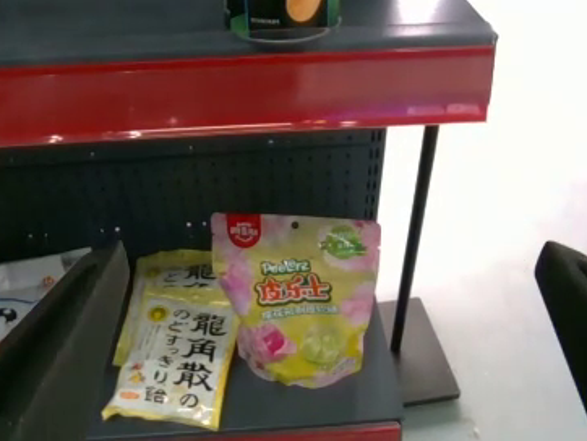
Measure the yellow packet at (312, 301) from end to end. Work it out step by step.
True size ≈ 15.2 cm
Edges: (229, 296), (371, 305)
Apparent size = √((371 - 229)² + (305 - 296)²) = 142 px
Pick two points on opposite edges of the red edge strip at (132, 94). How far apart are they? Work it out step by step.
True size ≈ 3.8 cm
Edges: (131, 63), (134, 139)
Apparent size = √((134 - 131)² + (139 - 63)²) = 76 px
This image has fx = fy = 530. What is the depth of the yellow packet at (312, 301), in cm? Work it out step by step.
Distance from the camera = focal length × true size / apparent size = 530 × 15.2 / 142 = 56.7 cm
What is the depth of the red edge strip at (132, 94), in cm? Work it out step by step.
Distance from the camera = focal length × true size / apparent size = 530 × 3.8 / 76 = 26.5 cm
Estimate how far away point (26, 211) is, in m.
0.73
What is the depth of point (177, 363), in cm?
63.0
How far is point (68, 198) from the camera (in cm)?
71.5
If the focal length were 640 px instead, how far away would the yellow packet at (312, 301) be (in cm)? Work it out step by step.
Distance from the camera = focal length × true size / apparent size = 640 × 15.2 / 142 = 68.5 cm
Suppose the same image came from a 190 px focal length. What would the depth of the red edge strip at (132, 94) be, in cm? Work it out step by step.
Distance from the camera = focal length × true size / apparent size = 190 × 3.8 / 76 = 9.5 cm
